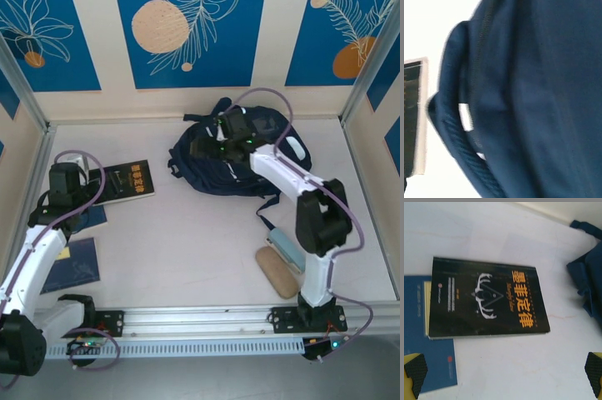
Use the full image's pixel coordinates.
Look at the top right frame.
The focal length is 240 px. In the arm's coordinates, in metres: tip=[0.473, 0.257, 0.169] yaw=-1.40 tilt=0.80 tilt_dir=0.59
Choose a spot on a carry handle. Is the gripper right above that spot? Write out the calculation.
Carry handle: at (451, 135)
Where the gripper would land: (564, 161)
Error right in the picture ≈ -0.093 m
Error up in the picture ≈ 0.018 m
Picture right, in the arm's axes = (cos(yaw), sin(yaw)) = (cos(-1.40), sin(-1.40)) = (0.170, -0.985)
Picture up, in the arm's axes = (-sin(yaw), cos(yaw)) = (0.985, 0.170)
Move = error right × picture right + error up × picture up = -0.093 × (0.170, -0.985) + 0.018 × (0.985, 0.170) = (0.002, 0.095) m
Goal = tip + move = (0.473, 0.257) + (0.002, 0.095) = (0.475, 0.352) m
Distance to move = √(0.002² + 0.095²) = 0.095 m
Lined up (within 0.02 m)? 0.095 ≥ 0.02, so no
